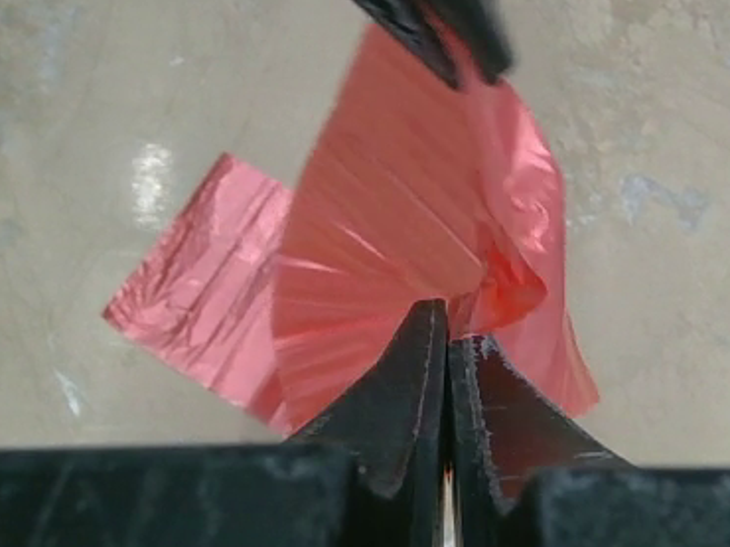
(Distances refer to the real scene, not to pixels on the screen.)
Q1. What is the direct line distance between the spot at pixel (253,158) and the spot at pixel (705,362)? Round it. Use a full sentence.
A1. The vector from the spot at pixel (253,158) to the spot at pixel (705,362) has a length of 28 cm.

Q2. How far apart, point to point, are the spot at pixel (687,28) and the spot at pixel (89,162)? Round it. Use a full sentence.
A2. Measured point to point, the spot at pixel (687,28) and the spot at pixel (89,162) are 38 cm apart.

Q3. I need the actual distance from the spot at pixel (697,399) to the spot at pixel (166,391), not the on-screen one. Round it. Use a full sentence.
A3. As the crow flies, the spot at pixel (697,399) to the spot at pixel (166,391) is 28 cm.

Q4. Estimate depth: the spot at pixel (705,362). Round it. Use a full sentence.
A4. In this image, the depth of the spot at pixel (705,362) is roughly 43 cm.

